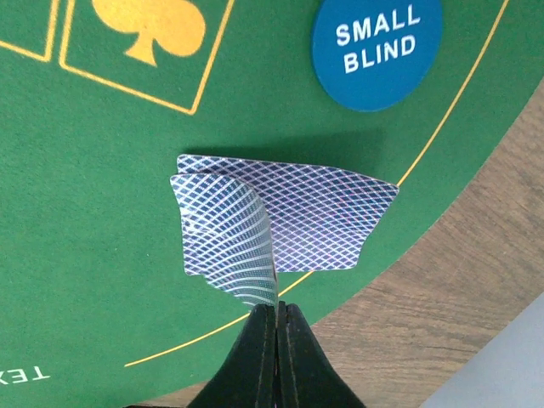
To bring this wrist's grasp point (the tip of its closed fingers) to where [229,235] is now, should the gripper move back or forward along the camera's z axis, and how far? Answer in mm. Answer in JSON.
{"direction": "forward", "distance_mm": 38}

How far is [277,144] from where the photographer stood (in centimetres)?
13.1

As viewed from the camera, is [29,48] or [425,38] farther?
[425,38]

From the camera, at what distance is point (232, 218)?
12.9cm

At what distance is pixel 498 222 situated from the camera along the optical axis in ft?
0.615

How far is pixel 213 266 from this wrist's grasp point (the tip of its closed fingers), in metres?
0.058

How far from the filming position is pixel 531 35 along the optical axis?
0.131m

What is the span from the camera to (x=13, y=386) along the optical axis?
16.6 centimetres

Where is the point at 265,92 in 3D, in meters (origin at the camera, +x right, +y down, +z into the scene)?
(-0.002, -0.040, 0.119)

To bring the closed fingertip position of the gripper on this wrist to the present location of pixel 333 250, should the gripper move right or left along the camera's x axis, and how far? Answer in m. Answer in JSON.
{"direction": "right", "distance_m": 0.029}

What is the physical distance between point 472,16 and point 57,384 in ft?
0.835

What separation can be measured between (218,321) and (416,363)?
6.63 inches

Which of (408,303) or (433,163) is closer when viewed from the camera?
(433,163)

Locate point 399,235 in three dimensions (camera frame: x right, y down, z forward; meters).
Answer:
(0.067, 0.016, 0.173)

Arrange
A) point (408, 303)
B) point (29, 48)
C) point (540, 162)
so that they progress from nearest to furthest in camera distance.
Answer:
point (29, 48)
point (540, 162)
point (408, 303)

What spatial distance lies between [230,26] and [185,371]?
18.0 centimetres

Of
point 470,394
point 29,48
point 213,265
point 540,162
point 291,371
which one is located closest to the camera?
point 291,371

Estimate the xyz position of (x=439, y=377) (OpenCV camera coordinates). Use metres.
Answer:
(0.140, 0.144, 0.272)

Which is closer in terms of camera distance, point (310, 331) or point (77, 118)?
point (310, 331)

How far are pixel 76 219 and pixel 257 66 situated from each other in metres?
0.090

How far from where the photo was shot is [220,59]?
11.1 cm

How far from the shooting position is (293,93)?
0.122 meters

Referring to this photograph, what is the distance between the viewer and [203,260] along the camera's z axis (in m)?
0.146

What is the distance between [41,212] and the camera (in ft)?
0.405

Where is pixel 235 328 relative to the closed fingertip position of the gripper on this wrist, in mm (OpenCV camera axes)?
(-21, 34, 86)

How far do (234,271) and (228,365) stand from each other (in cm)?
7.9

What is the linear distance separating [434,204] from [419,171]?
25 millimetres
